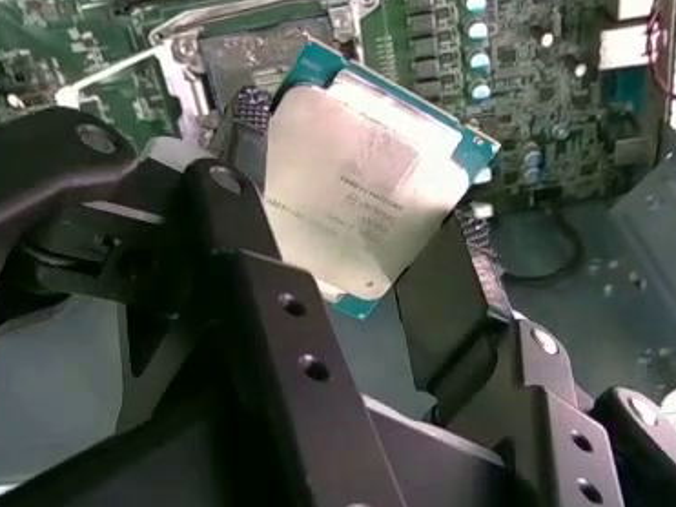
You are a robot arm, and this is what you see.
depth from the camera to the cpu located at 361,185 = 5.7 inches
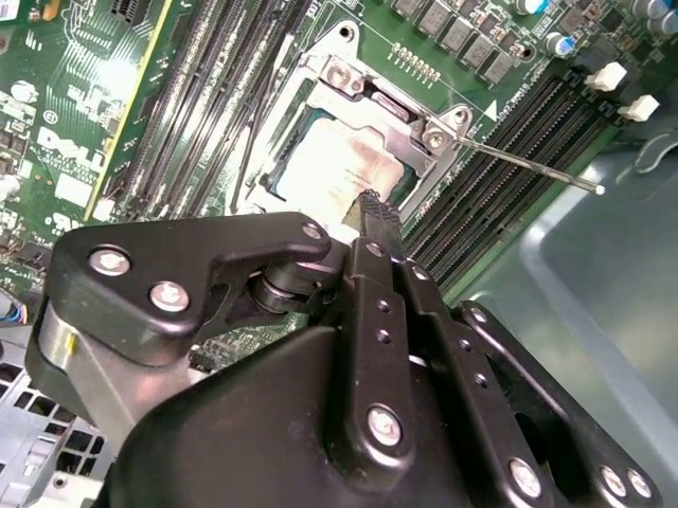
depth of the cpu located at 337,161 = 6.7 inches
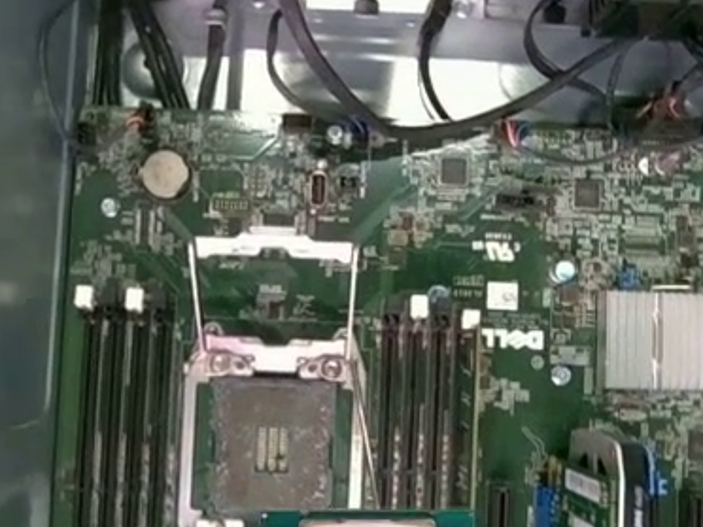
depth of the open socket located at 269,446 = 12.1 inches
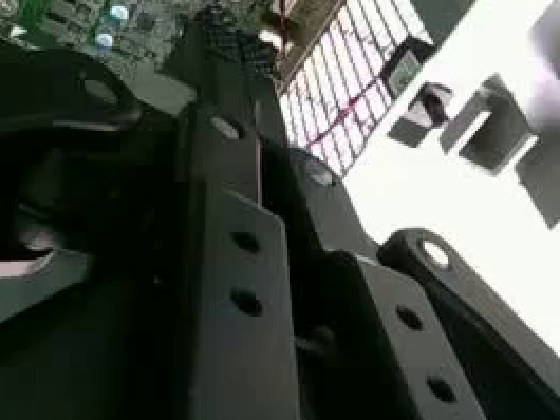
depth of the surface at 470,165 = 15.5 inches
